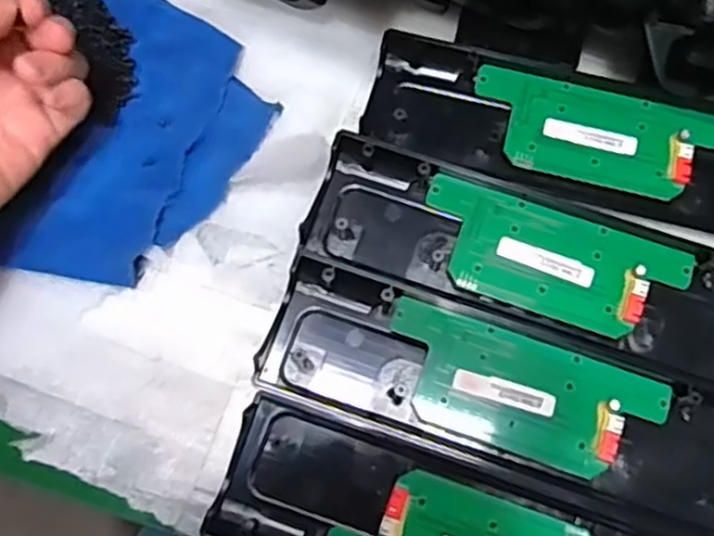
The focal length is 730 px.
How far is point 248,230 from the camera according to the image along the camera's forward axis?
0.388 metres

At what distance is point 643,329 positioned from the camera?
364 mm

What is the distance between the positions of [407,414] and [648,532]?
124mm

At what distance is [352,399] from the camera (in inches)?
14.05

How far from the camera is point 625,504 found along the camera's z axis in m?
0.340

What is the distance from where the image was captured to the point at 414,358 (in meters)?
0.362

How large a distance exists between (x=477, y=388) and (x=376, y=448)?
5.6cm

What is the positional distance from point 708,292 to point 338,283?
0.622ft

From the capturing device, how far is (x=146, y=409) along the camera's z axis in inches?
14.17

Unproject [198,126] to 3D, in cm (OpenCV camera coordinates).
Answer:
(-8.4, -7.6, 39.4)

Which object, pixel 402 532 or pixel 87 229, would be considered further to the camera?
pixel 87 229

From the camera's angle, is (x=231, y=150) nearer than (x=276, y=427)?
No

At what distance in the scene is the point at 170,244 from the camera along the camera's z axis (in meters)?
0.379

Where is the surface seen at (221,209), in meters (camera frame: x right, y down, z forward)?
(-0.071, -0.031, 0.389)

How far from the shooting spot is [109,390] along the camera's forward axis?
0.361 metres

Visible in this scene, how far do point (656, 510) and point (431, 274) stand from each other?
0.154 metres

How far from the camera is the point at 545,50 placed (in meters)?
0.395

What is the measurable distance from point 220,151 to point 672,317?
25.0cm

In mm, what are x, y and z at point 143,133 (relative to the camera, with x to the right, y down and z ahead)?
(-114, -72, 393)

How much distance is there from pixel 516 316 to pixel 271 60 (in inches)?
7.60
